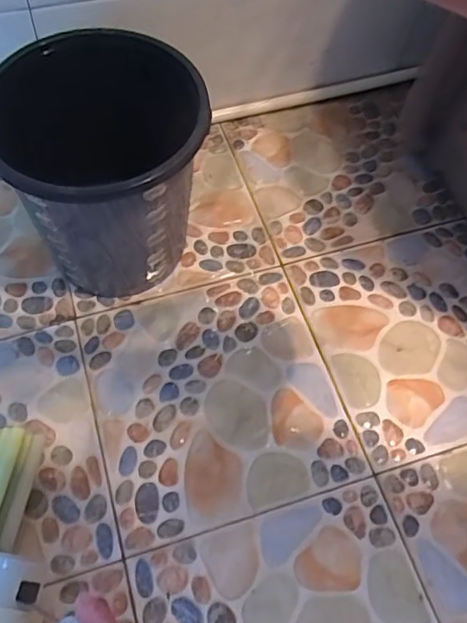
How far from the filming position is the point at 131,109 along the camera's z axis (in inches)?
26.37

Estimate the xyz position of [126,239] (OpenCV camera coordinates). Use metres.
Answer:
(-0.124, -0.084, 0.621)

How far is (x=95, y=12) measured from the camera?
687mm

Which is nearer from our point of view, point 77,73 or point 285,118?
point 77,73

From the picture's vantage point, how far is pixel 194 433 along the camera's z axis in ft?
2.21

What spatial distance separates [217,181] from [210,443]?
0.41m

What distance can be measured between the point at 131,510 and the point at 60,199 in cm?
35.9

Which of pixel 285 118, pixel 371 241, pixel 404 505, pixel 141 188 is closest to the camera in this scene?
pixel 141 188

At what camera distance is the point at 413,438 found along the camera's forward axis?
69.4 cm

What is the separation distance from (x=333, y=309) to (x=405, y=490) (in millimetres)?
240

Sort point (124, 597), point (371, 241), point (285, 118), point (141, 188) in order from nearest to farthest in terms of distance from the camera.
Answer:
point (141, 188)
point (124, 597)
point (371, 241)
point (285, 118)

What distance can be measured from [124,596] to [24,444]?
0.19m

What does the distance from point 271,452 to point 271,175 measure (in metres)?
0.44

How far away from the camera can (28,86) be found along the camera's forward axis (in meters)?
0.61

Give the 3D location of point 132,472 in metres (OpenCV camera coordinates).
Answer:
(-0.119, 0.187, 0.652)

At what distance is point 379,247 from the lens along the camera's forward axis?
0.81 meters

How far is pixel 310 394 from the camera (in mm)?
710

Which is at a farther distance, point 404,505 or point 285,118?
point 285,118

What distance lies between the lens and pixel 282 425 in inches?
27.14

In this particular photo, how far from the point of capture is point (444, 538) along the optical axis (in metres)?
0.65

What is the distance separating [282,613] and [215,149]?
0.65m

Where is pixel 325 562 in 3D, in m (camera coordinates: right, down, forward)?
(0.099, 0.272, 0.629)

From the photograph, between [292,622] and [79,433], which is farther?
[79,433]
